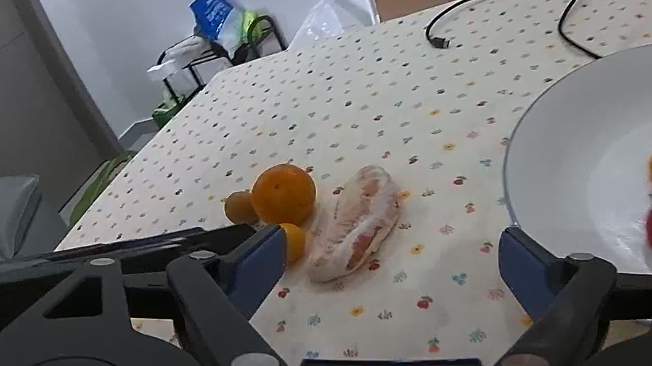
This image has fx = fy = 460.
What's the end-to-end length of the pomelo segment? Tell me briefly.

Looks like 78 millimetres.

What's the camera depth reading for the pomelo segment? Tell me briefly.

It's about 257 millimetres away.

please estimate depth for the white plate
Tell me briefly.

It's 260 millimetres away.

